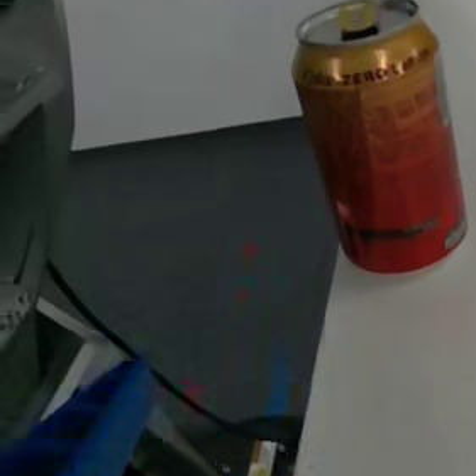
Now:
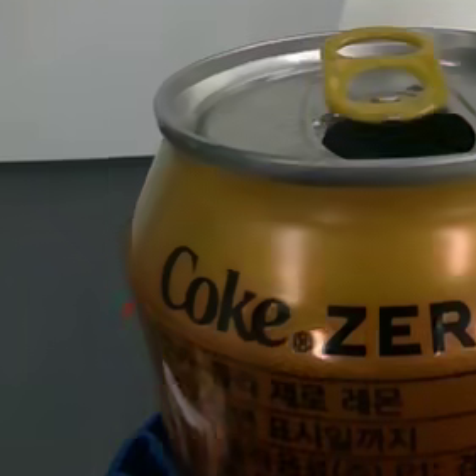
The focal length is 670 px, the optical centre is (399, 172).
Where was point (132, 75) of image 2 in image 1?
[216, 53]
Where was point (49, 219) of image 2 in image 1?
[161, 186]
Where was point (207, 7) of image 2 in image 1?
out of view
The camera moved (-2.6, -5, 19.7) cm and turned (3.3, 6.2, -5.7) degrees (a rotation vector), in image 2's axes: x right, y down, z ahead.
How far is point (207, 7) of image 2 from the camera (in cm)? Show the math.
Match in image 1: out of view, so can't triangulate
Depth ≈ 166.0 cm
